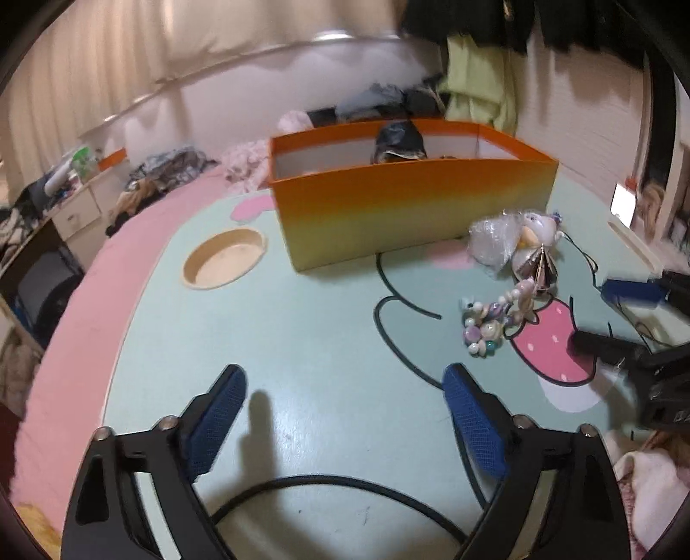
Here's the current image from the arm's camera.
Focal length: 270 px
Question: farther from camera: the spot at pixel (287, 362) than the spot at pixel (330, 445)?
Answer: Yes.

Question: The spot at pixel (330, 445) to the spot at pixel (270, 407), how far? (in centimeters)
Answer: 3.4cm.

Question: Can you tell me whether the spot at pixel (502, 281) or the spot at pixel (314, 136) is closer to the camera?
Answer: The spot at pixel (502, 281).

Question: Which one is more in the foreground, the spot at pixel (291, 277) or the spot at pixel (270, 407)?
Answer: The spot at pixel (270, 407).

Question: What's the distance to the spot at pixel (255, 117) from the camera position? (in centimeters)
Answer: 106.7cm.

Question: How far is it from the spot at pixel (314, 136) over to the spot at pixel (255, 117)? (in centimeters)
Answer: 119.7cm.

